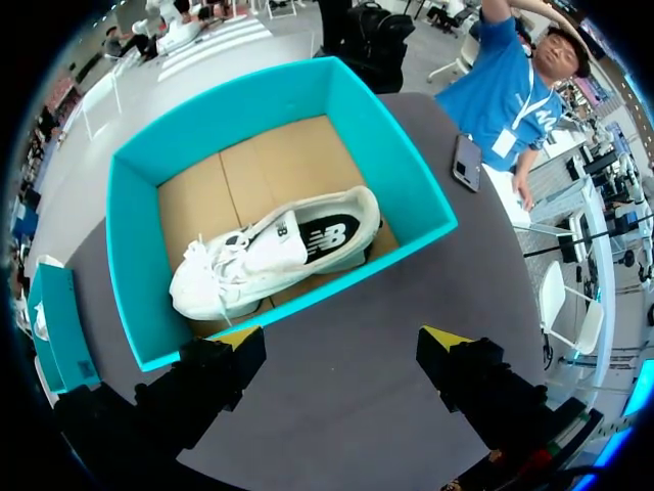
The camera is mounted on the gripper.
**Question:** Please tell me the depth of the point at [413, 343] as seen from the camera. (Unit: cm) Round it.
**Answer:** 31

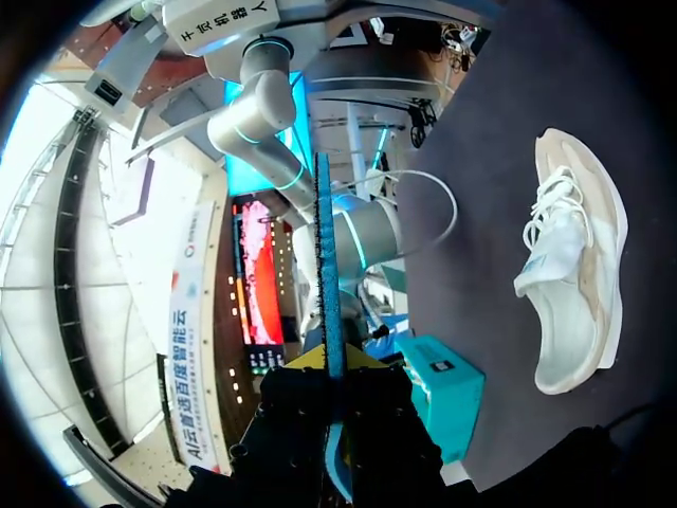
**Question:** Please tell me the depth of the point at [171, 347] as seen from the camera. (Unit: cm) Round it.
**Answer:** 425

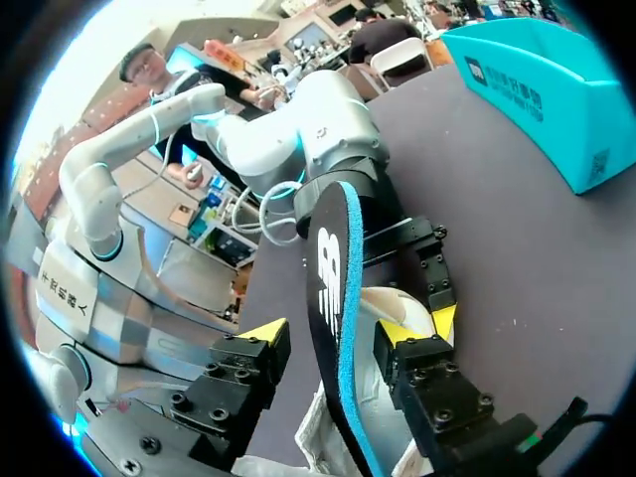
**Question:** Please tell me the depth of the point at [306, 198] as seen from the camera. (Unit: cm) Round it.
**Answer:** 15

